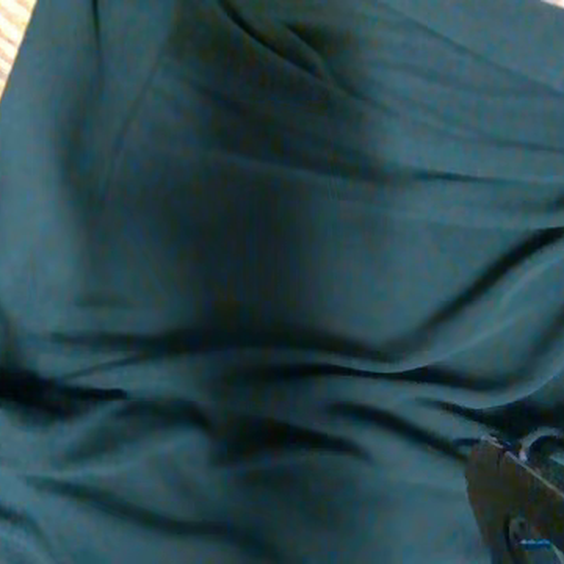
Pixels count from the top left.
Query: how far do the fingers have to go forward to get to the black garment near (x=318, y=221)
Measure in centimeters.
Result: 18.9 cm more.
Query: How far left or right of the fingertips is the black garment? Measure in centimeters.
Result: Just about 4.7 cm right.
